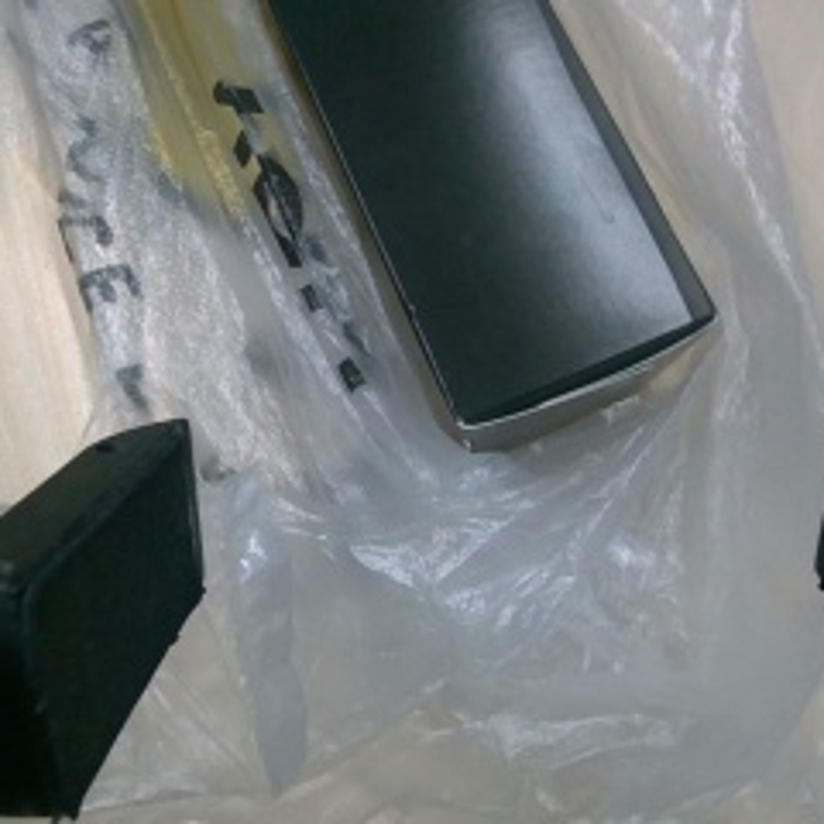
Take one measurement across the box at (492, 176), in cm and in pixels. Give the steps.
Actual size ≈ 4.8 cm
Opposite edges: (372, 232), (612, 121)
Size in pixels = √((612 - 372)² + (232 - 121)²) = 264 px
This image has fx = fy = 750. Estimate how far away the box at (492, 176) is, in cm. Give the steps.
Distance = focal length · actual size / size in pixels = 750 · 4.8 / 264 = 13.6 cm
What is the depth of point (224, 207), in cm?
15.8
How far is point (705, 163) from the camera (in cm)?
18.9
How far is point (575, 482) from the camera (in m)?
0.169
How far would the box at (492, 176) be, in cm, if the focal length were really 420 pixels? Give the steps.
Distance = focal length · actual size / size in pixels = 420 · 4.8 / 264 = 7.6 cm
